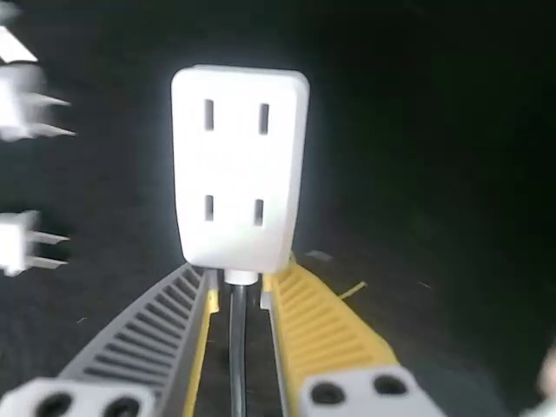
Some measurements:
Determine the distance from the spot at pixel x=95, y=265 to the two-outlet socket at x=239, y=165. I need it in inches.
approximately 4.1 inches

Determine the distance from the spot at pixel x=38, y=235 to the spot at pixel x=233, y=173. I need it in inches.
approximately 4.4 inches

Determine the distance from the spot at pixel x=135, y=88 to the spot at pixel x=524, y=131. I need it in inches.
approximately 5.2 inches

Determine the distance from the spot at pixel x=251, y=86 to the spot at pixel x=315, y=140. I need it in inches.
approximately 1.8 inches

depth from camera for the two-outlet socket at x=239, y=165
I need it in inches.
approximately 4.2 inches

